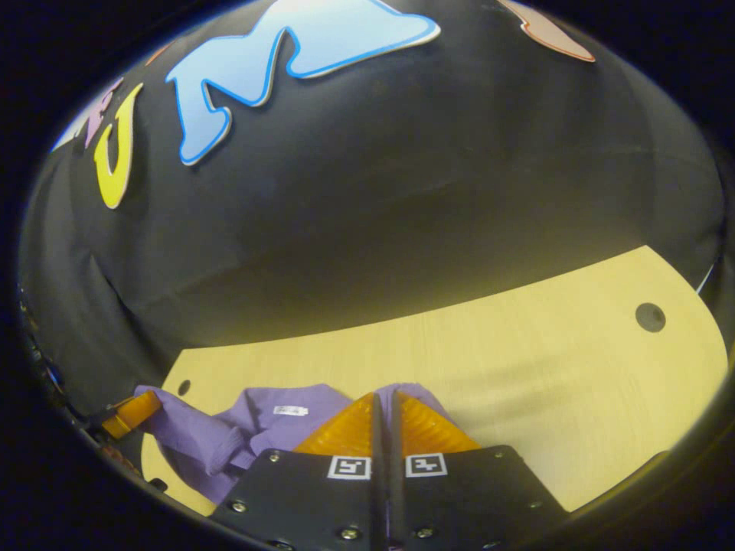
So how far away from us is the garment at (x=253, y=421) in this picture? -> ~25.3 centimetres.
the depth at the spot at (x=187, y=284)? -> ~38.5 centimetres.
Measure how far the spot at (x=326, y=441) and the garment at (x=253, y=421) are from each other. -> ~26.8 centimetres.
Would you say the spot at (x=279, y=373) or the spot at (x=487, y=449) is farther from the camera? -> The spot at (x=279, y=373).
